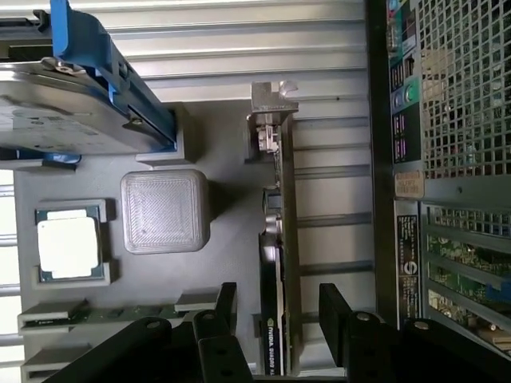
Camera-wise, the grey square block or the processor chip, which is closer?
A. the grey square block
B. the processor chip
A. the grey square block
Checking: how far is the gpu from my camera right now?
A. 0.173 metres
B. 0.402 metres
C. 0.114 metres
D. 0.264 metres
A. 0.173 metres
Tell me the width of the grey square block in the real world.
0.029 metres
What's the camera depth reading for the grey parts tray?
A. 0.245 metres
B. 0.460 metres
A. 0.245 metres
